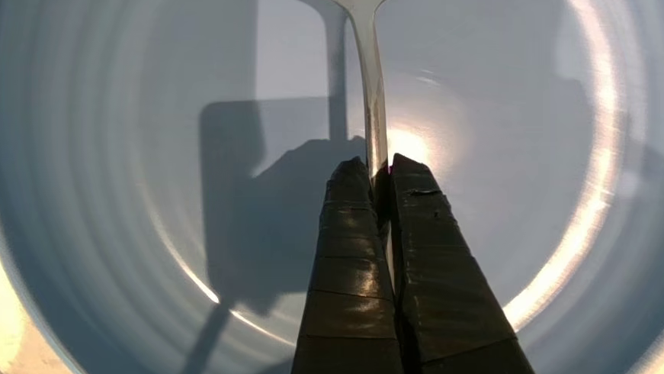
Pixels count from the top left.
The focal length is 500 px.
Report the depth value at the surface at (178, 127). Answer in m. Leave out the unit. 0.139
The surface at (584, 311) is how far from the camera, in m? Leave out the unit. 0.153
Along the viewing direction, how far away is the surface at (570, 359), in m? Leave out the unit. 0.149
How far does the surface at (625, 316) lie from the point of view of this shot, in m? Leave out the unit. 0.148
